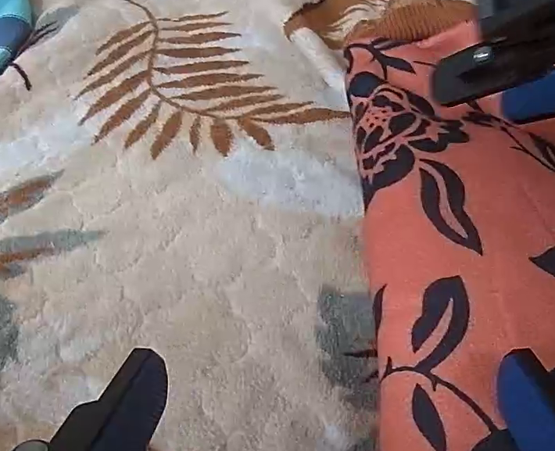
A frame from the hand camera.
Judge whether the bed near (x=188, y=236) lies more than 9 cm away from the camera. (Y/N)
Y
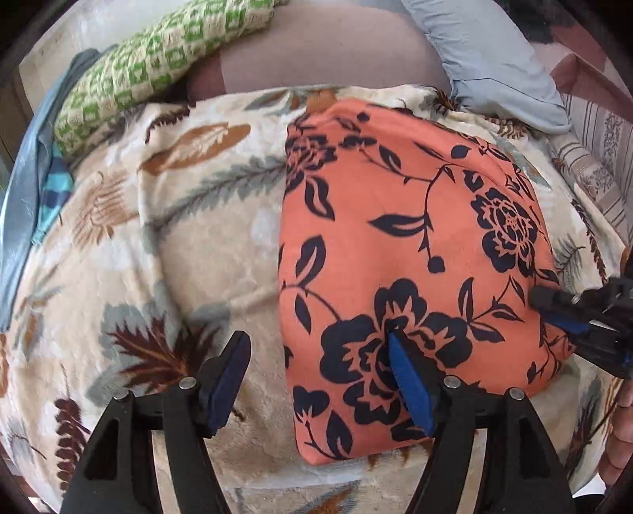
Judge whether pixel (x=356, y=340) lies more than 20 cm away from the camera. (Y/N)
N
